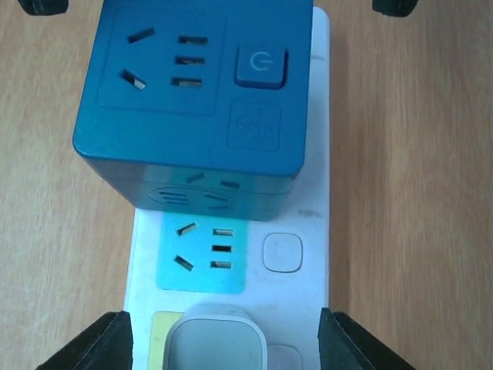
Assuming the plug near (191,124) and the long white power strip were identical in real size, which would cover more pixels, the long white power strip or the plug?
the plug
If a waterline drawn on the image rose steadily from its bottom edge, which of the plug or the long white power strip would it reach last?
the plug
Looking at this photo, which side of the plug holds the long white power strip, left or right?
right
Treating the picture as a map oriented with north at the top, which is further south: the long white power strip or the plug?
the long white power strip
Which side of the plug needs a block so the long white power strip can't slide sideways into it, right or left, from the camera's view?
right
